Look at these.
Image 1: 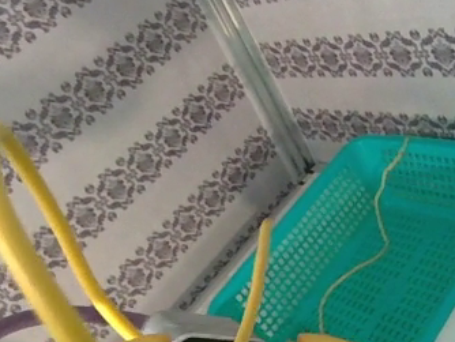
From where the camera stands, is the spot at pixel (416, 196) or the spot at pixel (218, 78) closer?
the spot at pixel (416, 196)
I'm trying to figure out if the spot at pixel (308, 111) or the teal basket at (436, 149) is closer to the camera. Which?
the teal basket at (436, 149)
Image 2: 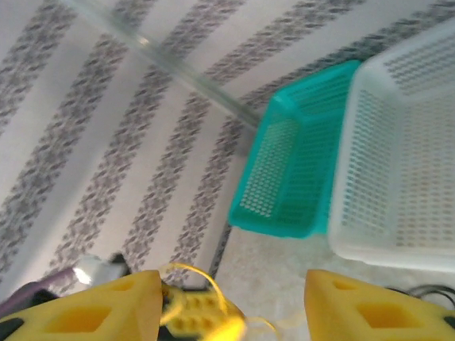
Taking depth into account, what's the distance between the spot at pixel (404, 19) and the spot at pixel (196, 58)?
19 inches
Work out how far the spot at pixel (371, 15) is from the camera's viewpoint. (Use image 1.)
27 inches
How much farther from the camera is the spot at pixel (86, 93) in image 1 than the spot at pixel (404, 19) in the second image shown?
8 inches
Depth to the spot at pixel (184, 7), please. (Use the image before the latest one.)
32 inches
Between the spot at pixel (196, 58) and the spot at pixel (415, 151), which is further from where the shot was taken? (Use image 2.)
the spot at pixel (196, 58)
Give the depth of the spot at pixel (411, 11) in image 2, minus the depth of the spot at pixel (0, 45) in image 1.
-6 inches
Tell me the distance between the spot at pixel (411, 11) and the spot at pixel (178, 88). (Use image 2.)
23 inches
